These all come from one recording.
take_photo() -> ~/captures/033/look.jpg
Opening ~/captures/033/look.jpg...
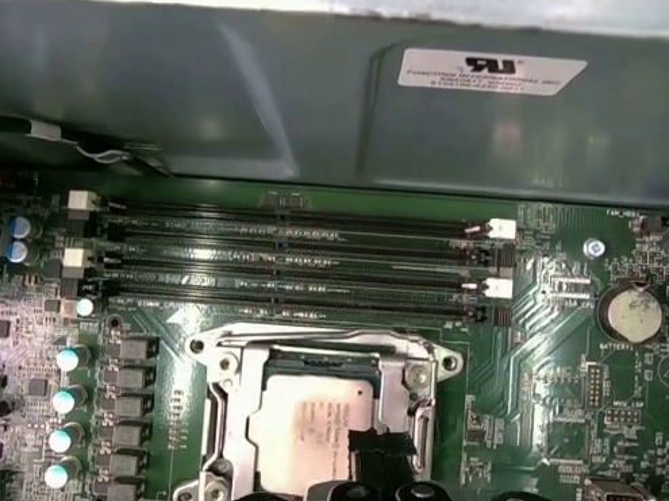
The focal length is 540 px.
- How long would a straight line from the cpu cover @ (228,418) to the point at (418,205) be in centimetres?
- 10.4 cm
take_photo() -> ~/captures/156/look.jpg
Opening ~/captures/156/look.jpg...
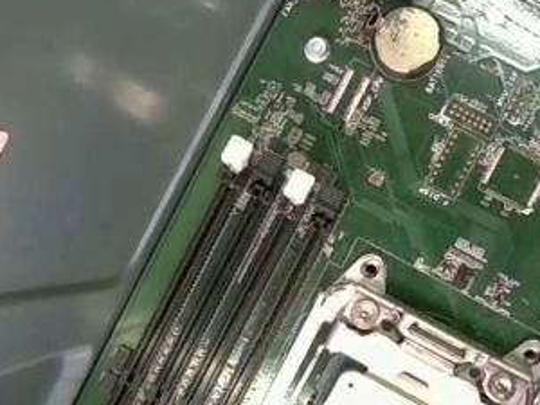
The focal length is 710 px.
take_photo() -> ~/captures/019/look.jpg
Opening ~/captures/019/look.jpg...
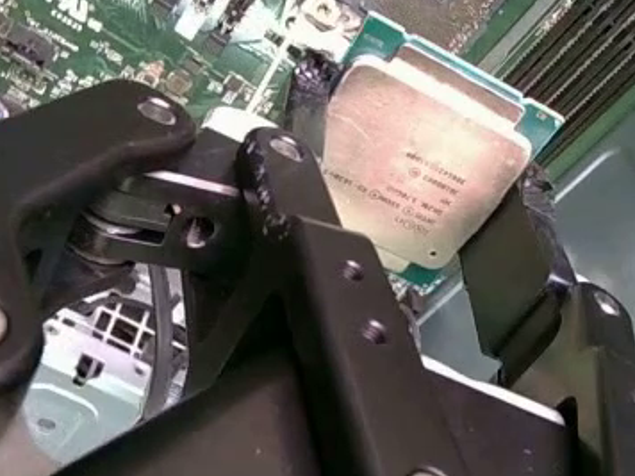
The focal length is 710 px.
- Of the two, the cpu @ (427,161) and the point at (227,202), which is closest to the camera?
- the point at (227,202)
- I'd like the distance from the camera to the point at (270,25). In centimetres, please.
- 24.3 cm
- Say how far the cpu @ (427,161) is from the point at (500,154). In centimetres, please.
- 1.5 cm
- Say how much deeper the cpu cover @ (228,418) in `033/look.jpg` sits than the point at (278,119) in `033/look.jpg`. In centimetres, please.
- 6.1 cm
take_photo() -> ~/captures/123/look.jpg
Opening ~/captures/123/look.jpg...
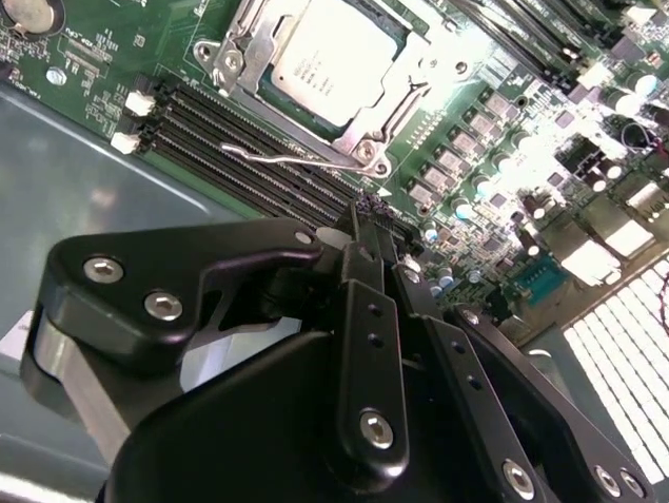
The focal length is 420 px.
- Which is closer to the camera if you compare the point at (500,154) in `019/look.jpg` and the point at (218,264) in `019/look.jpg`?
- the point at (218,264) in `019/look.jpg`
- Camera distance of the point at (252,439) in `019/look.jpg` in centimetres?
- 7.0 cm
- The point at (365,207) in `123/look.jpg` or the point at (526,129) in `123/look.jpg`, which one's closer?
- the point at (365,207) in `123/look.jpg`
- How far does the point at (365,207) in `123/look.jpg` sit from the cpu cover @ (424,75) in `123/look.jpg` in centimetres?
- 6.6 cm
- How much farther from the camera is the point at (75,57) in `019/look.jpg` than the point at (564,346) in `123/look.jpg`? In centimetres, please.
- 5.2 cm
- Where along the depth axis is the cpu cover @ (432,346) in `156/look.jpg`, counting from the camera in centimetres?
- 20.7 cm
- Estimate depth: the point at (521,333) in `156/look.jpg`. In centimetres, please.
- 20.9 cm
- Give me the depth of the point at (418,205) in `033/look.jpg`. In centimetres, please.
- 20.0 cm
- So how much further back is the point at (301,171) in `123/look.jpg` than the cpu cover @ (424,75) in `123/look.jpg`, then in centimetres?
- 2.9 cm
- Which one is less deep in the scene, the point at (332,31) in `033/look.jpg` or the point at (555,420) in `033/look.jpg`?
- the point at (332,31) in `033/look.jpg`
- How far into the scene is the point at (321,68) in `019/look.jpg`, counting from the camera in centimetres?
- 13.9 cm
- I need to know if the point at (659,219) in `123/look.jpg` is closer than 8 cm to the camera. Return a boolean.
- false
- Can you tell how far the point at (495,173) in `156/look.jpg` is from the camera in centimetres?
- 21.2 cm
